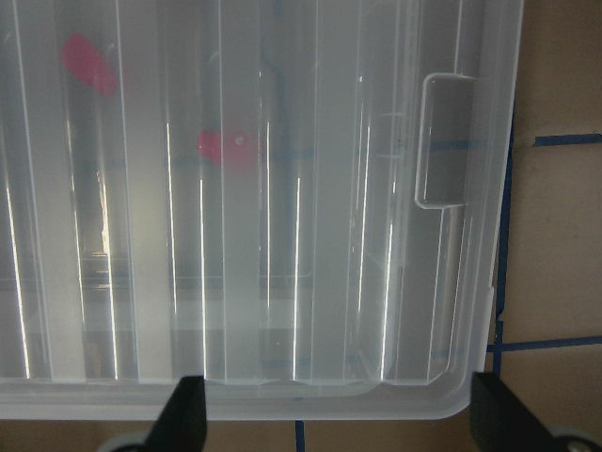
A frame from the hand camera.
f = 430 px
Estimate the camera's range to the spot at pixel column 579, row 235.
roughly 49.2 cm
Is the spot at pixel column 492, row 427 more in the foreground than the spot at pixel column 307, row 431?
yes
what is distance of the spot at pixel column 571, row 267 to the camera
roughly 49.9 cm
